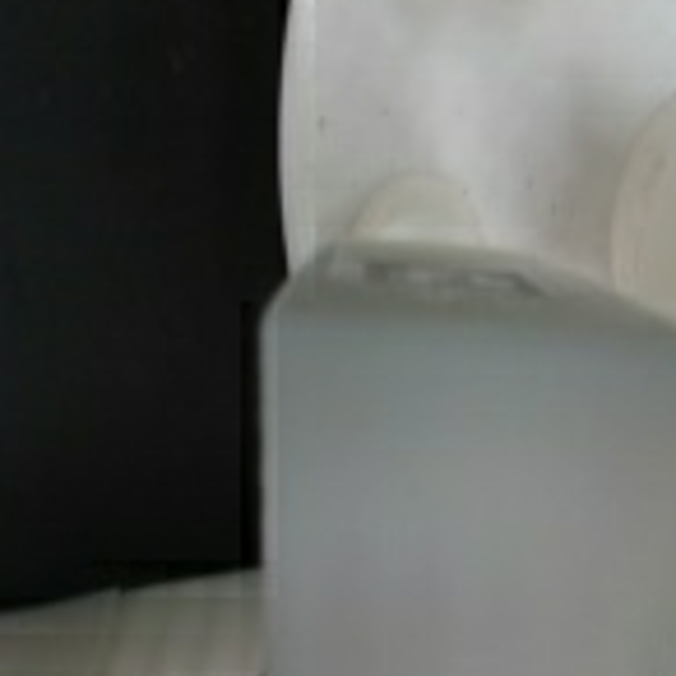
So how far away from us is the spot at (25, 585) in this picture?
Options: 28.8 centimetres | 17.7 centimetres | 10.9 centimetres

17.7 centimetres

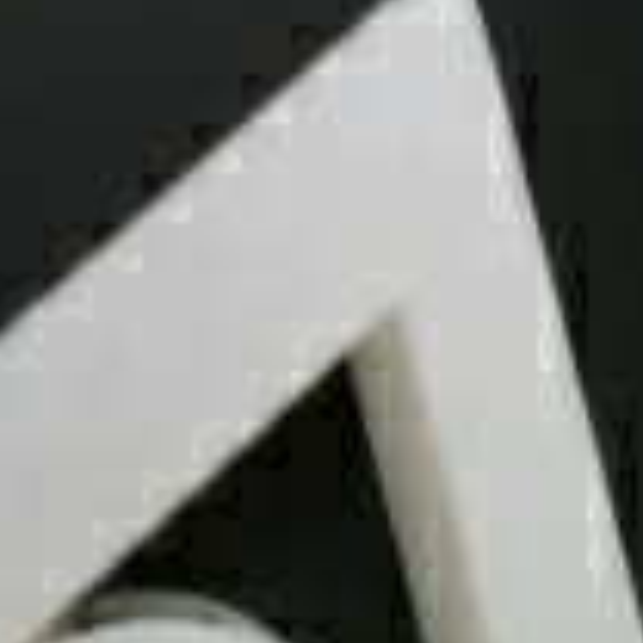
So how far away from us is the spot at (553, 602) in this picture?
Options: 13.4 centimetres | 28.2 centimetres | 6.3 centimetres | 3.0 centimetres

13.4 centimetres

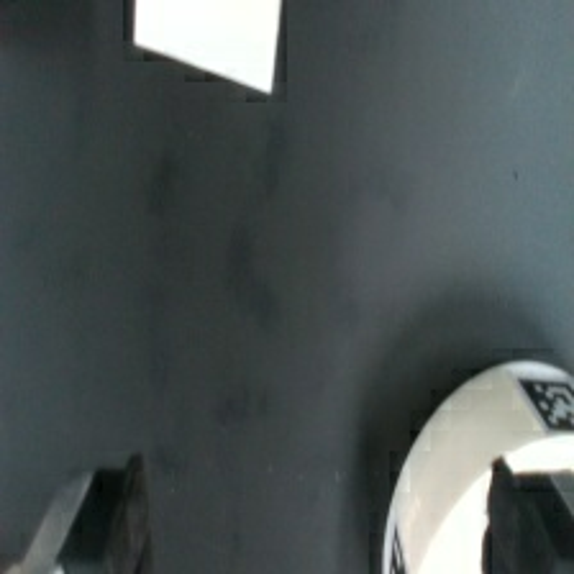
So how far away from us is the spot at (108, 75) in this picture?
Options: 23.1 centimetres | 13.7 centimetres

13.7 centimetres

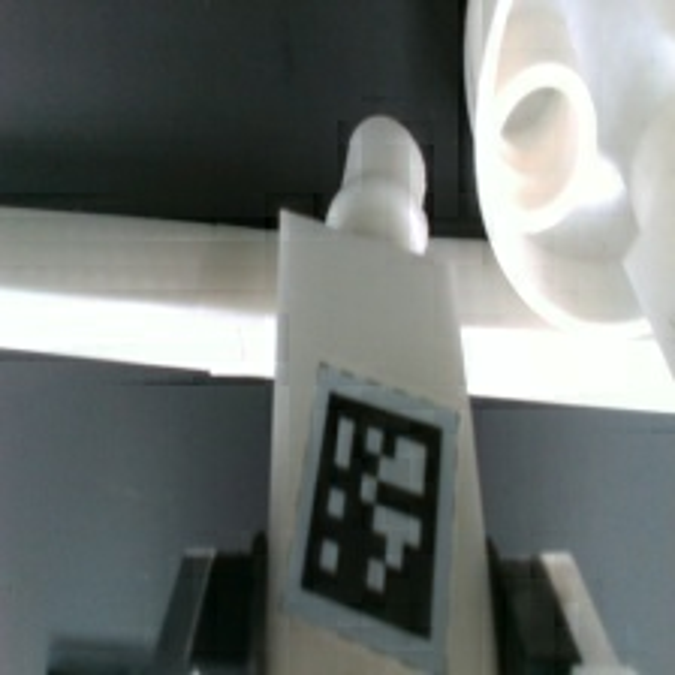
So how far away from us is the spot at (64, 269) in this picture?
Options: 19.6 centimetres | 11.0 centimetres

19.6 centimetres

